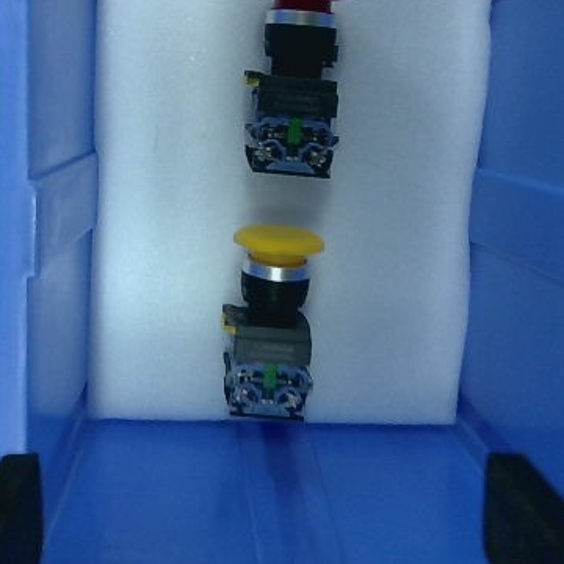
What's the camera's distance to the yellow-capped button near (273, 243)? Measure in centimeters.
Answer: It's roughly 29.4 cm from the lens.
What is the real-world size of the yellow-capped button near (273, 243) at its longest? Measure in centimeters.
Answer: 3.4 cm or so.
